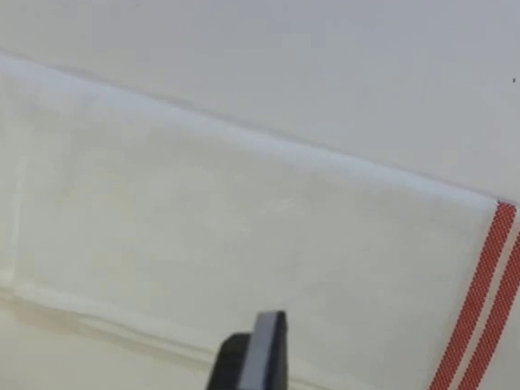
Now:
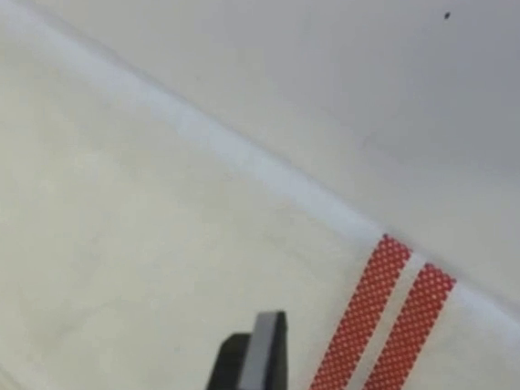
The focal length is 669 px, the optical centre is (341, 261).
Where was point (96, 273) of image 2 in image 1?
[299, 274]
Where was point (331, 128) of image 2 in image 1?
[456, 154]
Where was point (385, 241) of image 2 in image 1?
[499, 205]
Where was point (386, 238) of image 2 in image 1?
[499, 203]
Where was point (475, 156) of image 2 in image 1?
out of view
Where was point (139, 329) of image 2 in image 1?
[340, 299]
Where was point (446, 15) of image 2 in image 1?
[516, 84]
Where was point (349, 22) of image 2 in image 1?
[459, 95]
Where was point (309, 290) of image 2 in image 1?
[458, 245]
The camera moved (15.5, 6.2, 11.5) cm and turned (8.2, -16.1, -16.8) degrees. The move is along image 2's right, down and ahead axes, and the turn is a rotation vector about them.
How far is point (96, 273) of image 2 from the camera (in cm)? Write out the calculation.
Match in image 1: (299, 274)
Lens distortion: small
Corrected for the turn = (299, 274) rotated by (-8.2, 16.1, 16.8) degrees = (471, 386)
Disparity in x = 471 - 96 = 375 px
Pixels from centre = 471 - 341 = 130 px
Depth = (focal length * move right - pixels from centre * move ahead) / disparity = (669 * 15.5 - 130 * 11.5) / 375 = (10369.5 - 1495) / 375 = 8874.5 / 375 = 23.7 cm
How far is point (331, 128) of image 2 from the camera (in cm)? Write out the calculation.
Match in image 1: (456, 154)
Lens distortion: small
Corrected for the turn = (456, 154) rotated by (-8.2, 16.1, 16.8) degrees = (676, 314)
Disparity in x = 676 - 331 = 345 px
Pixels from centre = 676 - 341 = 335 px
Depth = (focal length * move right - pixels from centre * move ahead) / disparity = (669 * 15.5 - 335 * 11.5) / 345 = (10369.5 - 3852.5) / 345 = 6517 / 345 = 18.9 cm
